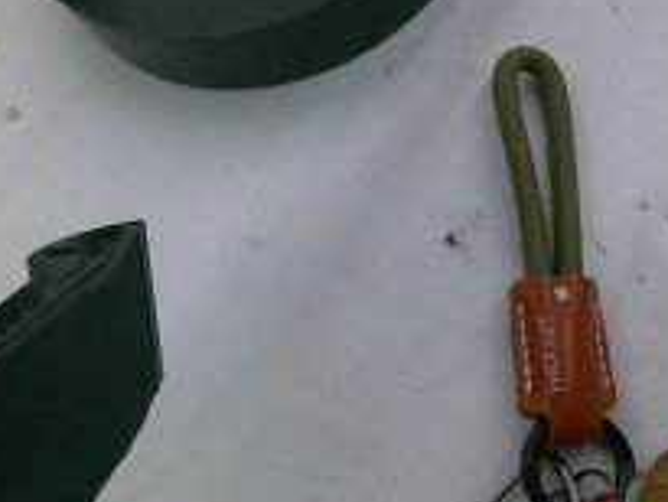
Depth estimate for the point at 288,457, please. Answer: ~18.7 centimetres
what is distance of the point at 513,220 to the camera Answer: ~19.0 centimetres
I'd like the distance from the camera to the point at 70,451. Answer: ~7.5 centimetres
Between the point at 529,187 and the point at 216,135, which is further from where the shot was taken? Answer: The point at 216,135
